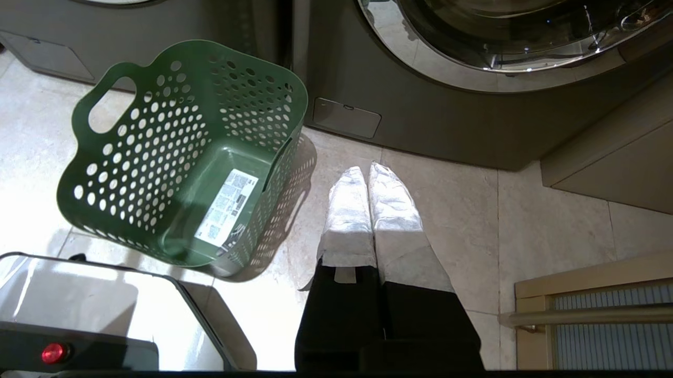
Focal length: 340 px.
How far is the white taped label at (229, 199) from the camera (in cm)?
83.1
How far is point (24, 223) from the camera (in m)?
0.78
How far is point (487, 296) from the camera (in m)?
0.83
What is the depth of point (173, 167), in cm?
75.4
